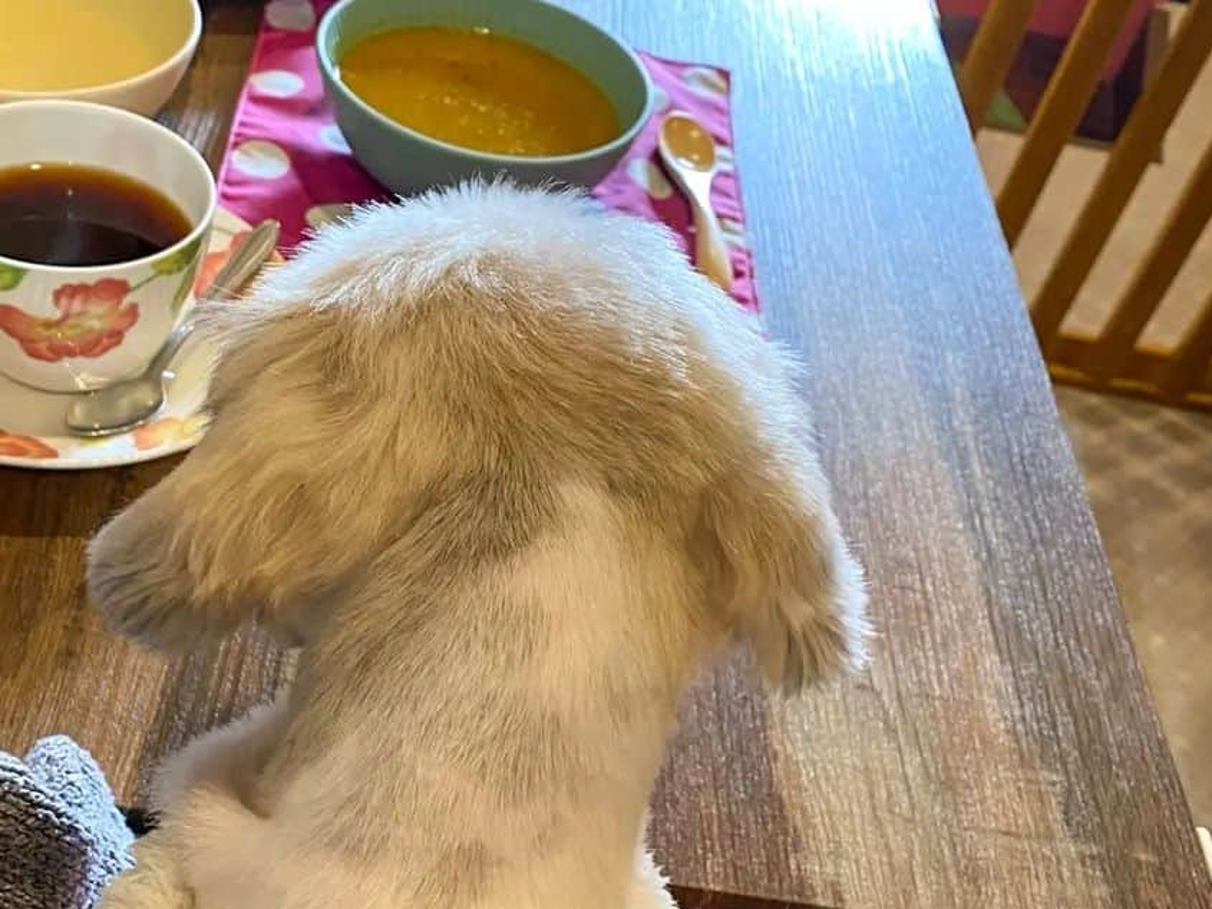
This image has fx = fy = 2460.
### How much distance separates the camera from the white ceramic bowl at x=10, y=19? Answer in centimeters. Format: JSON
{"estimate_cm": 93.5}

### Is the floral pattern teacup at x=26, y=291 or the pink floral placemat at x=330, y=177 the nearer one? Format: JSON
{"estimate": "floral pattern teacup"}

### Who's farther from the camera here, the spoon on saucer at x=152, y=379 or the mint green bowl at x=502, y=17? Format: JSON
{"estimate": "mint green bowl"}

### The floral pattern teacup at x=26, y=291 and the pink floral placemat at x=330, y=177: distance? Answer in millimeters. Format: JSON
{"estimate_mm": 174}

